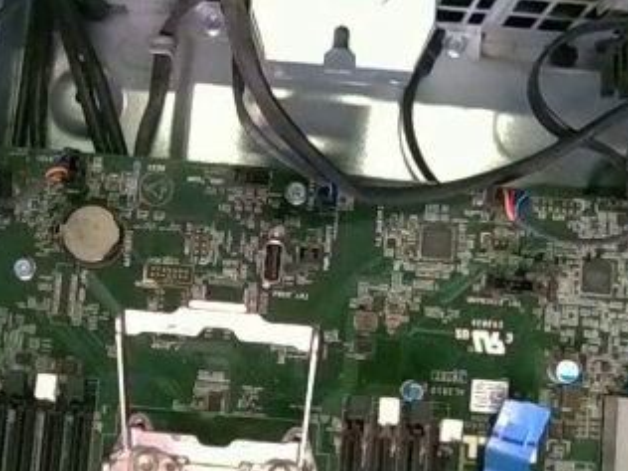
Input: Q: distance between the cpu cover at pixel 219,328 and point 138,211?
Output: Looks like 58 mm.
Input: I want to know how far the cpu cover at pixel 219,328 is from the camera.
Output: I'd say 254 mm.
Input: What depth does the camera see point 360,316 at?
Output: Roughly 278 mm from the viewpoint.
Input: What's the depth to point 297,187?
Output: 285 mm, roughly.
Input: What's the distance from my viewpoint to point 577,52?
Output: Somewhere near 316 mm.
